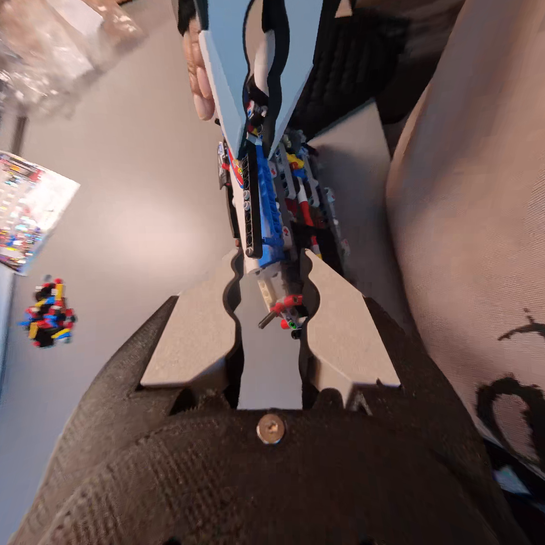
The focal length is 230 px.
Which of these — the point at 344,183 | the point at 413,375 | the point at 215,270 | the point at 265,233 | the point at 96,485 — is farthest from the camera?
the point at 344,183

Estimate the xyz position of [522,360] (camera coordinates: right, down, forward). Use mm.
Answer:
(131, 46, 120)

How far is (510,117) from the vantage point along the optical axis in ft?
0.404

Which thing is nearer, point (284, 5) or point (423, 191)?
point (284, 5)

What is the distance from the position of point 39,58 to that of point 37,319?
43.6 cm

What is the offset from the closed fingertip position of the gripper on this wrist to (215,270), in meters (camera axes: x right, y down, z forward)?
(-0.028, 0.013, -0.042)

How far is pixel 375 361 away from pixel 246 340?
0.631 ft

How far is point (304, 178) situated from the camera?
20.9 centimetres

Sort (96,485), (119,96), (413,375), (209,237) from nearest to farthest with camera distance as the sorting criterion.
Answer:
1. (96,485)
2. (413,375)
3. (209,237)
4. (119,96)

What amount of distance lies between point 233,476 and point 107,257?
13.89 inches

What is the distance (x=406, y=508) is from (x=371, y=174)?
0.910ft

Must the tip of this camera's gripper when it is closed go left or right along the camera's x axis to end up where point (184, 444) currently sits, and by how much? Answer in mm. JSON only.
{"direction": "left", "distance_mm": 18}

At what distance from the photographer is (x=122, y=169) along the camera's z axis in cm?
34.3

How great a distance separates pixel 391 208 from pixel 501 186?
3.77 inches

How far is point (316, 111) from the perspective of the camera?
26.8cm

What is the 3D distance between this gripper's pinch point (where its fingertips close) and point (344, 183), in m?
0.162

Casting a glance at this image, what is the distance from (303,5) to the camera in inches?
4.99

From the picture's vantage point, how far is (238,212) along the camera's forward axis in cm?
17.9

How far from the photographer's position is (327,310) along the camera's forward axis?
3.45 inches

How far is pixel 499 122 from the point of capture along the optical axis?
129 mm

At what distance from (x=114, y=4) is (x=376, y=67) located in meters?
0.447

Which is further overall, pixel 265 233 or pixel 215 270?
pixel 265 233

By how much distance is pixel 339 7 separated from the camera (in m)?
0.318

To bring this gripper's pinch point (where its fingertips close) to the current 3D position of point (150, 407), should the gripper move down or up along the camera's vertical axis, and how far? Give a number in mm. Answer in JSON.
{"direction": "down", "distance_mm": 48}

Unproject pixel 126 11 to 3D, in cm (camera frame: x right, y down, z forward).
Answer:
(-27.2, -48.7, 42.7)

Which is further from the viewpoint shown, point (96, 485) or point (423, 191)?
point (423, 191)

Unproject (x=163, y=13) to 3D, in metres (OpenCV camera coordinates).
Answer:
(-0.191, -0.457, 0.403)
